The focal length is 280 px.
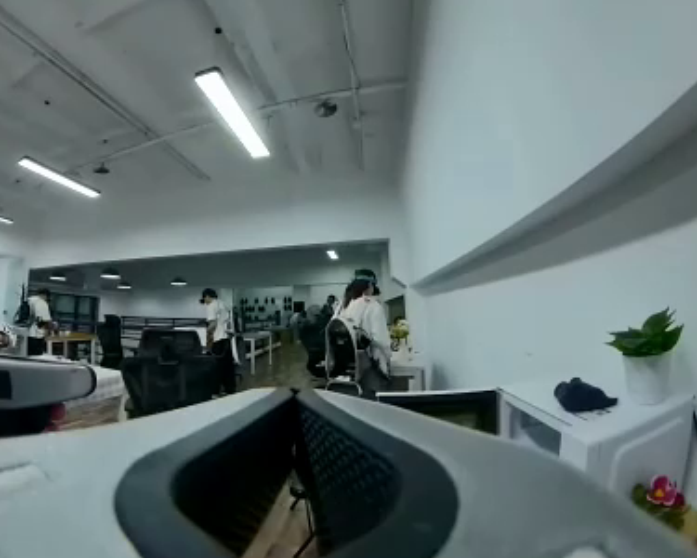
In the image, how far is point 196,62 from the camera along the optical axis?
1.851 meters

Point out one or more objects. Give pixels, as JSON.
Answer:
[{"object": "microwave", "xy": [601, 434]}]

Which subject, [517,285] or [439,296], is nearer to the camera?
[517,285]

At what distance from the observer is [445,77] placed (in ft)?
4.036

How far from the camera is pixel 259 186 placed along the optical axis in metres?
3.825

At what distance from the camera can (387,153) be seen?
10.803 ft

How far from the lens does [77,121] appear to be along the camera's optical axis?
85.14 inches

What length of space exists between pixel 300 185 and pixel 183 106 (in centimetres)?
185.0

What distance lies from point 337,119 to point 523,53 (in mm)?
2437

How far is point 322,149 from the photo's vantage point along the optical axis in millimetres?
3302

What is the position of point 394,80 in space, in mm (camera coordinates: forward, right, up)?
(2109, 453, 1683)

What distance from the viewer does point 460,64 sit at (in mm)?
1022

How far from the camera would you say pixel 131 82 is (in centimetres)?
186.1

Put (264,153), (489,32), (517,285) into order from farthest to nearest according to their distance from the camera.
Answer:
(264,153) → (517,285) → (489,32)

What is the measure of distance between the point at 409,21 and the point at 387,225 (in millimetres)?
2379

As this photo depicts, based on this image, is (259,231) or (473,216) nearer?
(473,216)

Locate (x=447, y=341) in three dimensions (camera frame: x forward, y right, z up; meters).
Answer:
(2.518, 0.890, -0.562)

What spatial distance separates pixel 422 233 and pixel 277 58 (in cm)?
196.7
